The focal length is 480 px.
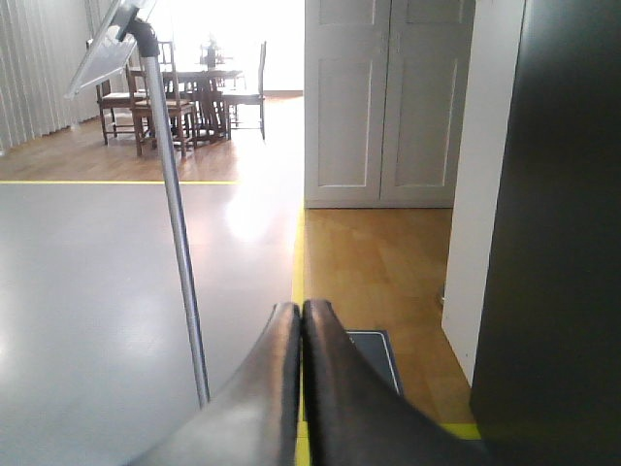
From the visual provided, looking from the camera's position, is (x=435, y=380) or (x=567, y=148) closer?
(x=567, y=148)

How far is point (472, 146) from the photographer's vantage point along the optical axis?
1463 mm

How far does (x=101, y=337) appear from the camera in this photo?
1.725 m

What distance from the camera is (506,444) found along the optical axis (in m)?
1.118

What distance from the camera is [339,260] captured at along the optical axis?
2274 mm

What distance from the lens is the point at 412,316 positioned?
182.4cm

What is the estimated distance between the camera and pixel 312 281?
208.9 centimetres

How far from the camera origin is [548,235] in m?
0.936

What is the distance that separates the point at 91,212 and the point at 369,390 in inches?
121.58

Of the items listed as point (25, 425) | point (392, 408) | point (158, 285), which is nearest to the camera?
point (392, 408)

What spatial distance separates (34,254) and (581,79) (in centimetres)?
238.6

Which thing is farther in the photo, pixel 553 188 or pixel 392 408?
pixel 553 188

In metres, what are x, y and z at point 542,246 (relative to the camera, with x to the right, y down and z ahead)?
(0.480, 0.062, 0.958)

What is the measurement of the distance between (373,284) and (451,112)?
4.314ft

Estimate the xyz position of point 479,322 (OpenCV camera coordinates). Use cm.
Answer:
(52.0, 31.1, 139.7)

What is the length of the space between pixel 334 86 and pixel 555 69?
76.42 inches

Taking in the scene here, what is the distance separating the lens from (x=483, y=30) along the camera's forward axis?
1.373m

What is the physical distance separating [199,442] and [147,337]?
1784mm

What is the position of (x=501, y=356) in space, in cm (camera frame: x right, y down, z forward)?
(48.2, 33.9, 116.0)

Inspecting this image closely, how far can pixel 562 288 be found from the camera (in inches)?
34.97

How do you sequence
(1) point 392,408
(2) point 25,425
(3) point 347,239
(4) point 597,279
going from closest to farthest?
(1) point 392,408 < (4) point 597,279 < (2) point 25,425 < (3) point 347,239

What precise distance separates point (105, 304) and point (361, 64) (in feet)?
6.022

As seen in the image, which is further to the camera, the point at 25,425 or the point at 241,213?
the point at 241,213
